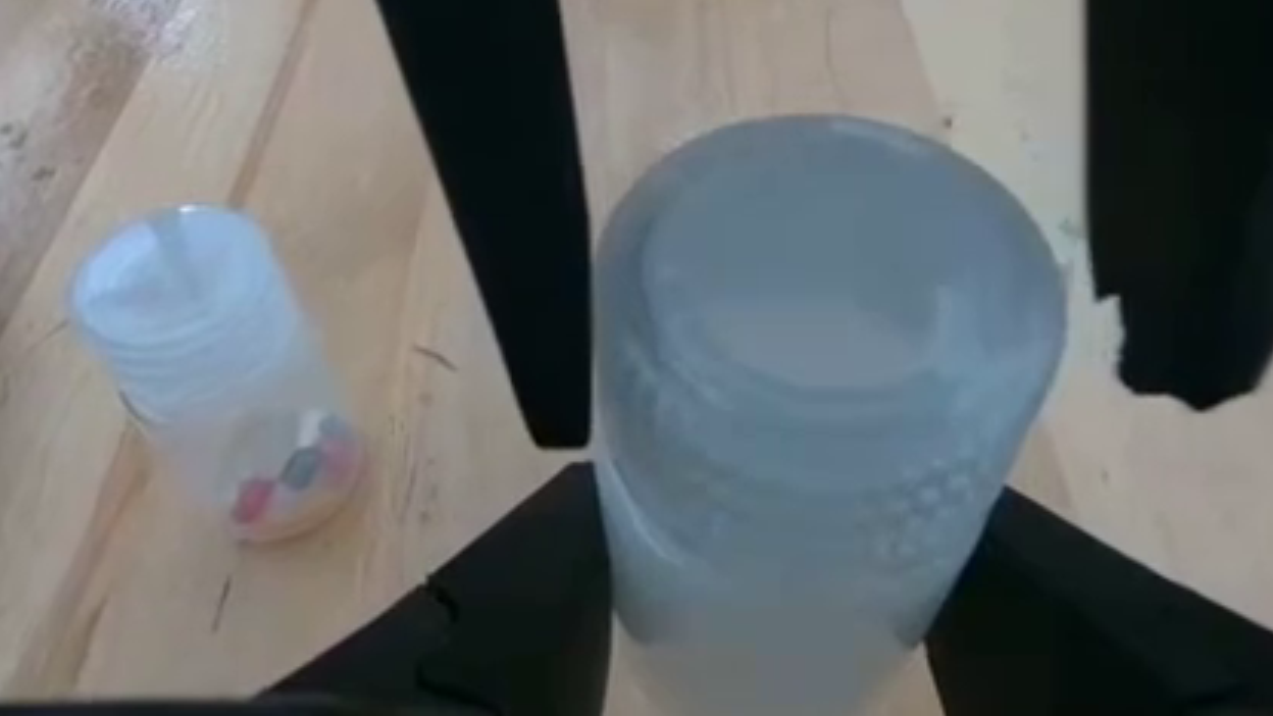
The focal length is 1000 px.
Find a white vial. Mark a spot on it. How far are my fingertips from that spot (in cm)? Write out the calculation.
Where the fingertips would meet: pixel (759, 501), depth ≈ 10.9 cm
White vial: pixel (818, 399), depth ≈ 6.4 cm
Ahead = object depth - fingertip depth = 6.4 - 10.9 = -4.5 cm
Right of the fingertips ≈ -0.1 cm
Down from the fingertips ≈ -1.4 cm
Straight-line distance = √(ahead² + right² + down²) = √((-4.5)² + (-0.1)² + (-1.4)²) = 4.7 cm
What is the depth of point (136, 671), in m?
0.176
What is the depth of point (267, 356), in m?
0.164
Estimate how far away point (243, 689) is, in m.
0.174
